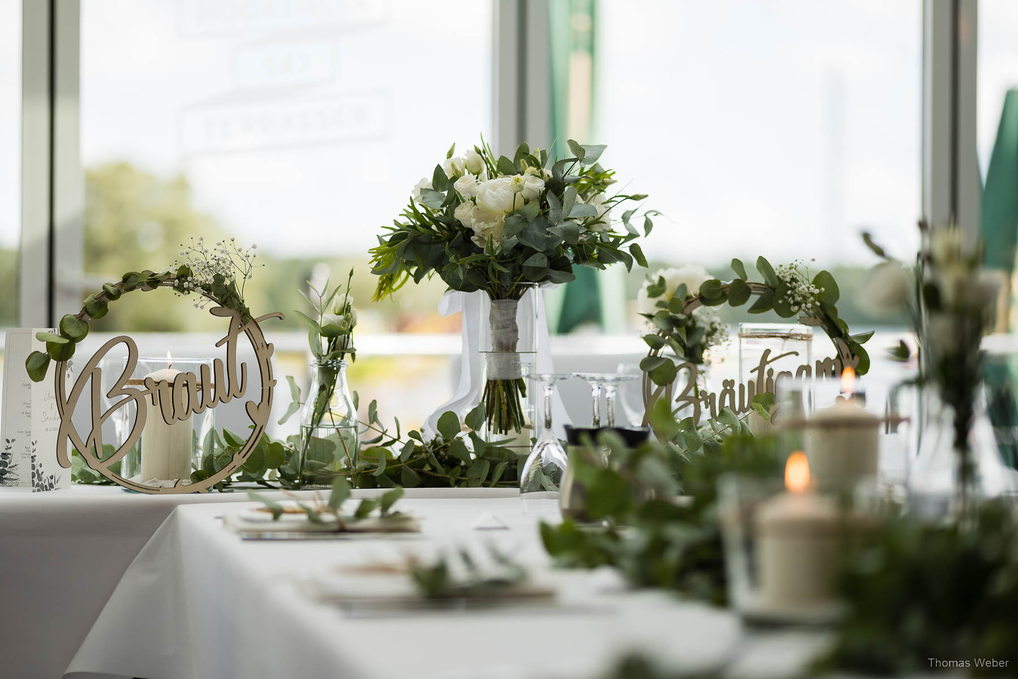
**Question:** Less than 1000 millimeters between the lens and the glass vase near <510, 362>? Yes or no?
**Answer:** no

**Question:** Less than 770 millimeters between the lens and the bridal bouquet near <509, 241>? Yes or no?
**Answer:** no

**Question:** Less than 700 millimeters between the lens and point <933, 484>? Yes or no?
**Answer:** no

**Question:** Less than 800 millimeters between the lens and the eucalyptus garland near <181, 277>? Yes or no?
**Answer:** no

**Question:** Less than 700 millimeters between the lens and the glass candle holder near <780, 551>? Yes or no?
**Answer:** no

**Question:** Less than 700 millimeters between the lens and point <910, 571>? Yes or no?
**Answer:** no

